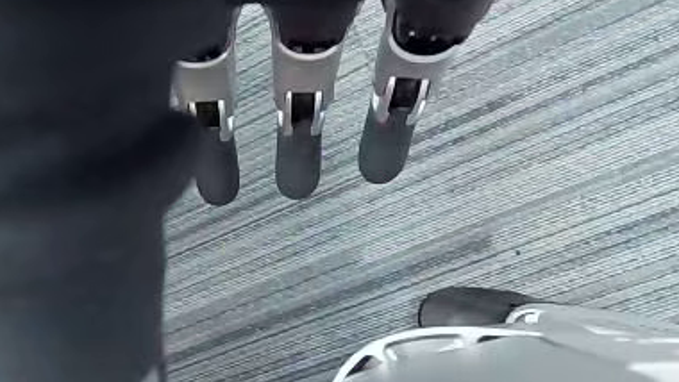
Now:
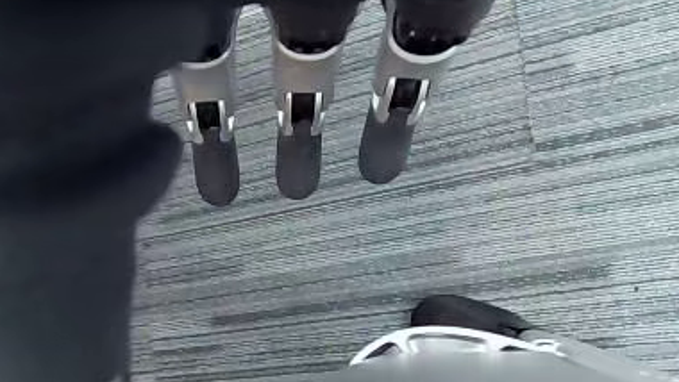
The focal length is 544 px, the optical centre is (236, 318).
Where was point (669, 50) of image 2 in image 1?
[492, 38]
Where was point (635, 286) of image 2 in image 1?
[516, 250]
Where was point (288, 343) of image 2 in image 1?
[220, 373]
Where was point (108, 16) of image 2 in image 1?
on the gripper
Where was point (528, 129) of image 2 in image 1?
hidden
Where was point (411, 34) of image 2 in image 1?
on the gripper
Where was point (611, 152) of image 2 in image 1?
[466, 136]
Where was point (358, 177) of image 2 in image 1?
[250, 203]
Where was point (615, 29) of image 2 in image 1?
hidden
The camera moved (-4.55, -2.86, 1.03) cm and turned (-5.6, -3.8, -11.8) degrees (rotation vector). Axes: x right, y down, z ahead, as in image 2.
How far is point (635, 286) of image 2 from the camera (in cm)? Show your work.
Match in image 1: (516, 250)
Lens distortion: small
Corrected for the turn = (516, 250) rotated by (5.6, 3.8, 11.8) degrees = (581, 258)
Parallax in x = 581 - 635 = -54 px
Pixels from centre = 581 - 236 = 345 px
Depth = (focal length * move right - pixels from centre * move ahead) / parallax = (544 * (-4.55) - 345 * 1.03) / (-54) = (-2475.2 - 355.35) / (-54) = -2830.55 / (-54) = 52.4 cm
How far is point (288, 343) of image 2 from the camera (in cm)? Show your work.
Match in image 1: (220, 373)
Lens distortion: small
Corrected for the turn = (220, 373) rotated by (5.6, 3.8, 11.8) degrees = (250, 319)
Parallax in x = 250 - 288 = -38 px
Pixels from centre = 250 - 236 = 14 px
Depth = (focal length * move right - pixels from centre * move ahead) / parallax = (544 * (-4.55) - 14 * 1.03) / (-38) = (-2475.2 - 14.42) / (-38) = -2489.62 / (-38) = 65.5 cm
